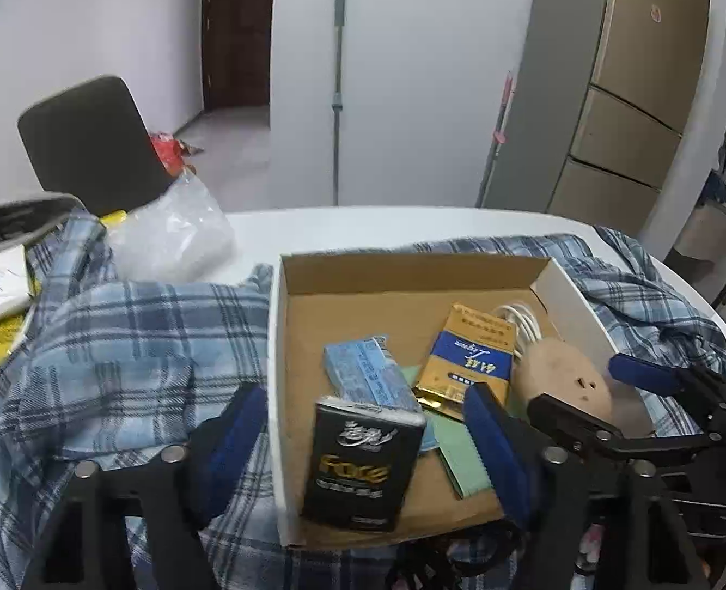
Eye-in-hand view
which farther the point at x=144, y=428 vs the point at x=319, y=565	the point at x=144, y=428
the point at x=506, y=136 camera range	117.0 cm
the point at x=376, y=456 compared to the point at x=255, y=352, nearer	the point at x=376, y=456
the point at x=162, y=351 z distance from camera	16.5 cm
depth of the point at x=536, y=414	14.0 cm
